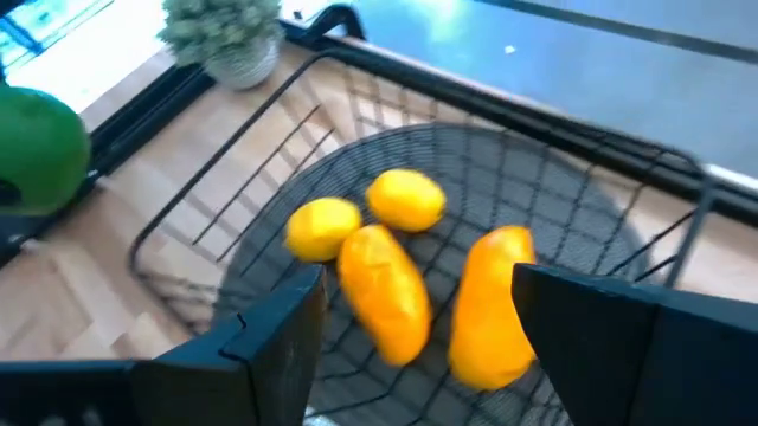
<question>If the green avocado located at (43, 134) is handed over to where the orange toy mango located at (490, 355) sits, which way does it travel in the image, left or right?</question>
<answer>Right.</answer>
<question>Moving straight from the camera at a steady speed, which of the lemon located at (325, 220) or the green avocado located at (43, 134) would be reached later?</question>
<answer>The lemon.</answer>
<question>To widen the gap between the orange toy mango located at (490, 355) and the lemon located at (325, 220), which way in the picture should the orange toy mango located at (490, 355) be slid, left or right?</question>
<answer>Right.</answer>
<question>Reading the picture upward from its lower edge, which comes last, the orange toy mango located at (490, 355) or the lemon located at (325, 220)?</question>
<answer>The lemon.</answer>
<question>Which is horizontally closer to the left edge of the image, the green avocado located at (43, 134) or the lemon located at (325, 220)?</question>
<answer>The green avocado.</answer>
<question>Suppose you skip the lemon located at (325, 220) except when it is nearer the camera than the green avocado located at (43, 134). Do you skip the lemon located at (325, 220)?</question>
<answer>Yes.</answer>
